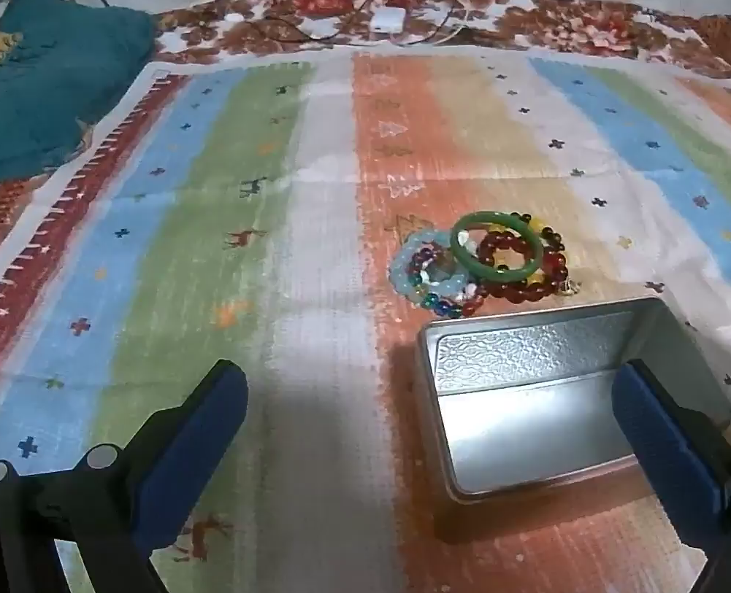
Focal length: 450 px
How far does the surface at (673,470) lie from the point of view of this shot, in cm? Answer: 6.8
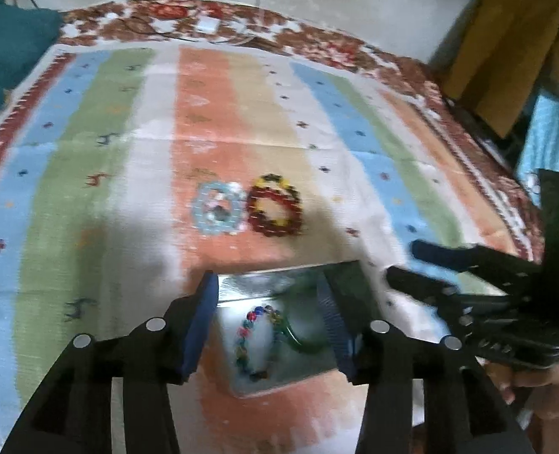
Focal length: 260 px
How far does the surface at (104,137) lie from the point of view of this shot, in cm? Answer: 29.5
